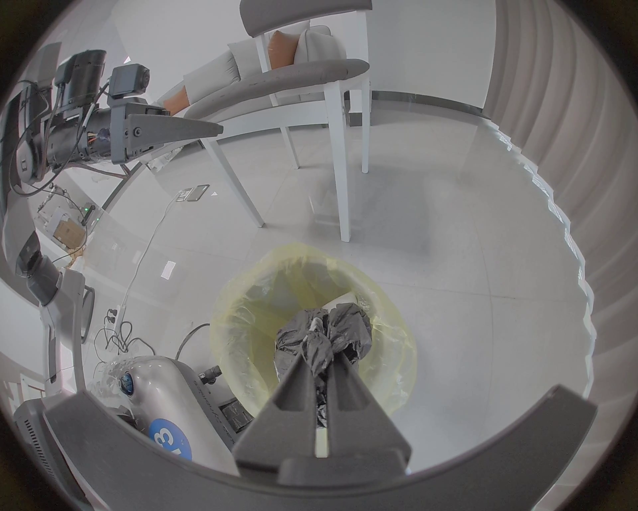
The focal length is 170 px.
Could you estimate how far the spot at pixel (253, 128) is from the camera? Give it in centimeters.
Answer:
The spot at pixel (253, 128) sits about 28.6 centimeters away.
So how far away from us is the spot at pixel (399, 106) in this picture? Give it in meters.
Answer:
About 1.101 meters.
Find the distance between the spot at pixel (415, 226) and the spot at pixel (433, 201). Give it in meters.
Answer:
approx 0.160 meters
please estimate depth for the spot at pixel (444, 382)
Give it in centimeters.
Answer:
It's roughly 29.8 centimeters from the lens.
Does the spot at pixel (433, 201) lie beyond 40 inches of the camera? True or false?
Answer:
False.
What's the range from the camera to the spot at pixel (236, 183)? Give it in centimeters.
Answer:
Approximately 47.0 centimeters.
